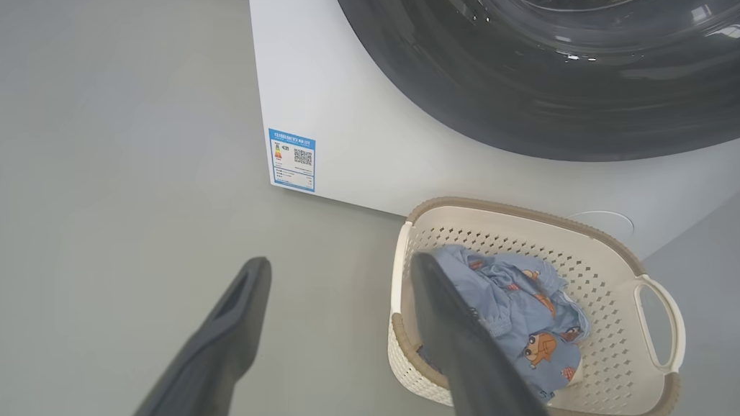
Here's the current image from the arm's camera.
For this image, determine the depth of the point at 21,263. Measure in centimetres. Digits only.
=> 44
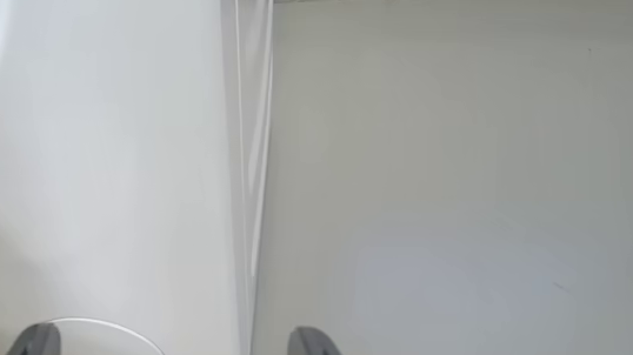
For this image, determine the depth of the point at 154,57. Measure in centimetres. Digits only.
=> 24
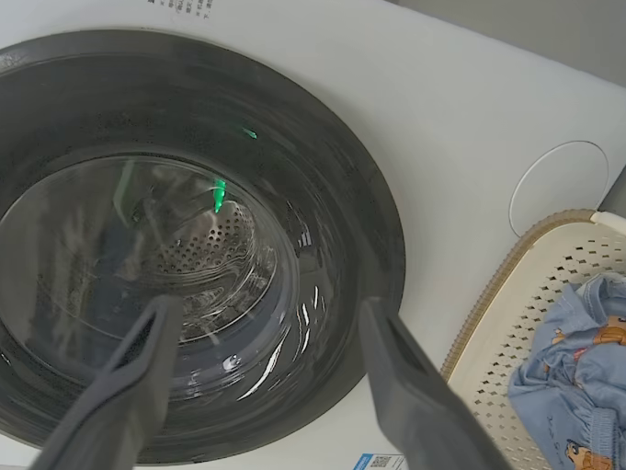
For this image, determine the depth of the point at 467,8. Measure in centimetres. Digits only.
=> 79
